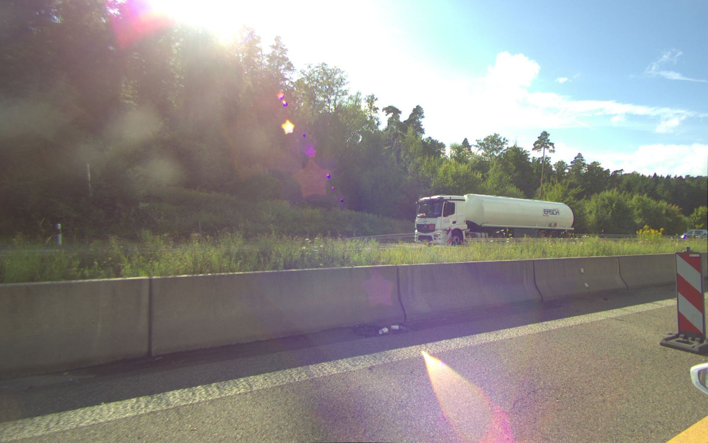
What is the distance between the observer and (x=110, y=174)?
2311 cm

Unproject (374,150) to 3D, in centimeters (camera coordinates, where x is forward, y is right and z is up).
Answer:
(5169, 247, 1009)

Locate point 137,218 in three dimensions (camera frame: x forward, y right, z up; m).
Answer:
(23.13, -13.96, 0.35)

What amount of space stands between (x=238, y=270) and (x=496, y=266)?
16.1ft

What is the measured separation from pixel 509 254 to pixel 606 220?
2064 inches

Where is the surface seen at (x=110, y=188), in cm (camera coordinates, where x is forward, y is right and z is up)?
(2239, -1518, 214)

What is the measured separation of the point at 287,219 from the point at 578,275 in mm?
22774

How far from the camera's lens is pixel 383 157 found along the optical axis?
53.3 metres

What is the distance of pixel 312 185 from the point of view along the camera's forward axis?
3829 centimetres

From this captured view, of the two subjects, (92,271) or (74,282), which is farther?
(92,271)

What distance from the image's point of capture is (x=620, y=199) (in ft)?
175

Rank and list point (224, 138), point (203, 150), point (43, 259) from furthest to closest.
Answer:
point (224, 138), point (203, 150), point (43, 259)

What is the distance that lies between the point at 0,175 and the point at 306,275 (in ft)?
83.4

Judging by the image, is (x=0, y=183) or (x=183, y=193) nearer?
(x=0, y=183)

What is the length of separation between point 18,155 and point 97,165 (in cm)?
364

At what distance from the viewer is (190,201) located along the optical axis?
27911 millimetres

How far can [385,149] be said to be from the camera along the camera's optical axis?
53.0 m

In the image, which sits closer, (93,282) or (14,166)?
(93,282)

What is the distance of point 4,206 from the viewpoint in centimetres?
2001

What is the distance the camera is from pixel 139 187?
2656 cm

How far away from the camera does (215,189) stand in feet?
113

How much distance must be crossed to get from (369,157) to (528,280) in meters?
45.6

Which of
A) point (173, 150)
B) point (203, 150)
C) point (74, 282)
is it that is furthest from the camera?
point (203, 150)
